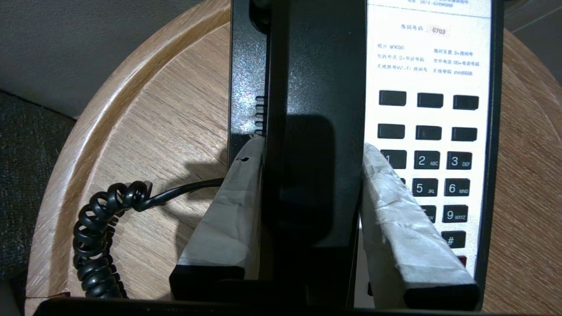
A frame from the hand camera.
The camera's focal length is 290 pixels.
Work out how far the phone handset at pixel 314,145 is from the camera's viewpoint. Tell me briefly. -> 9.1 cm.
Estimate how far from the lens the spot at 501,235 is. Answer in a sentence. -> It's 21.8 cm away.
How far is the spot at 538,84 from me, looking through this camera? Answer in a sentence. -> The camera is 22.3 cm from the spot at 538,84.
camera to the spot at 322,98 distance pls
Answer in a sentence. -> The depth is 9.1 cm.
